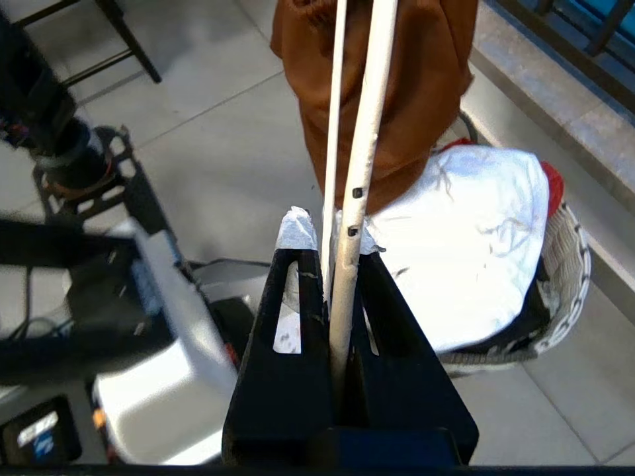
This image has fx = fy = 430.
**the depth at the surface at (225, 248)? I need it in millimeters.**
1061

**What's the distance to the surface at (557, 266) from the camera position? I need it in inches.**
27.3

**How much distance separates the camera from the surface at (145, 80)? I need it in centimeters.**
130.5

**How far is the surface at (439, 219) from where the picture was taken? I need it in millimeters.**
638

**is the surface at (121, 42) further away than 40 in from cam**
Yes

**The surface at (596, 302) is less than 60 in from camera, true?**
Yes

